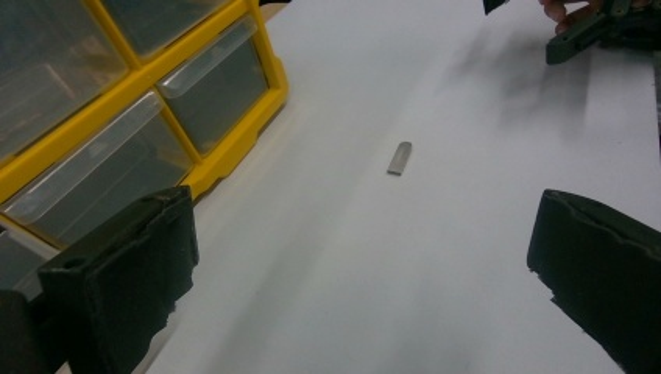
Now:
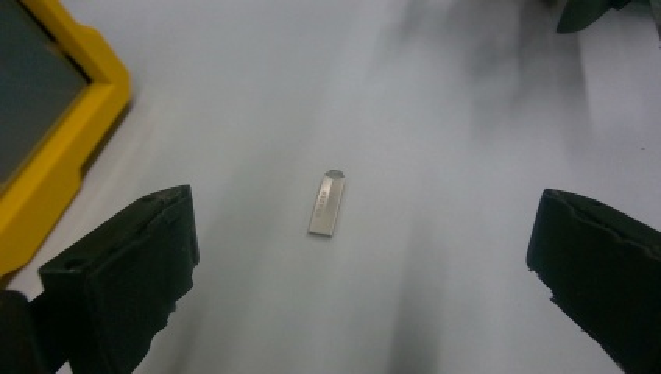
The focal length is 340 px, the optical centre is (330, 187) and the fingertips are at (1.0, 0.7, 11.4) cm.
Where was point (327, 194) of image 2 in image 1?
[400, 155]
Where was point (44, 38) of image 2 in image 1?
[257, 63]
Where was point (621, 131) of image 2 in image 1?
[605, 131]
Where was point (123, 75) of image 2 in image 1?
[286, 84]
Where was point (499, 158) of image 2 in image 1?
[514, 143]
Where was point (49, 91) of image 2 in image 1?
[252, 89]
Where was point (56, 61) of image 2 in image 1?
[257, 75]
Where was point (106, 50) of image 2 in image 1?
[282, 71]
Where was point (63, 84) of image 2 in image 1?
[256, 88]
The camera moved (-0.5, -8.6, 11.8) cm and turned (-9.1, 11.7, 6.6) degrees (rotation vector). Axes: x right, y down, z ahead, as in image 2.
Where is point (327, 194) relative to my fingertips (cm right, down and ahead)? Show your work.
Same point in image 1: (400, 155)
Lens distortion: small
Corrected for the turn = (400, 155) rotated by (9.1, -11.7, -6.6) degrees = (323, 96)
Parallax in y = 96 - 194 = -98 px
Pixels from centre = 96 - 187 = -91 px
Depth = (focal length · move down - pixels from centre · move ahead) / parallax = (340 · (-8.6) - (-91) · 11.8) / (-98) = (-2924 - (-1073.8)) / (-98) = -1850.2 / (-98) = 18.9 cm
Right of the camera = (x - centre x) · depth / focal length = (327 - 330) · 18.9 / 340 = -0.2 cm
Down from the camera = (y - centre y) · depth / focal length = (194 - 187) · 18.9 / 340 = 0.4 cm
From the fingertips = (right, down, depth) - fingertips = (-0.2, 0.4, 18.9) - (1.0, 0.7, 11.4) = (-1.2, -0.3, 7.5) cm
If I closed now, would that point be between the fingertips? no
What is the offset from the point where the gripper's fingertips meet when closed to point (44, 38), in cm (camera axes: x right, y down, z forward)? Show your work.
Same point in image 1: (257, 63)
Lens distortion: small
Corrected for the turn = (257, 63) rotated by (9.1, -11.7, -6.6) degrees = (151, 0)
Parallax in x = 151 - 44 = 107 px
Pixels from centre = 151 - 330 = -179 px
Depth = (focal length · move right - pixels from centre · move ahead) / parallax = (340 · (-0.5) - (-179) · 11.8) / 107 = (-170 - (-2112.2)) / 107 = 1942.2 / 107 = 18.2 cm
Right of the camera ≈ -15.5 cm
Down from the camera ≈ -8.0 cm
From the fingertips = (right, down, depth) - fingertips = (-15.5, -8.0, 18.2) - (1.0, 0.7, 11.4) = (-16.5, -8.7, 6.8) cm
If I closed now, would that point be between the fingertips? no
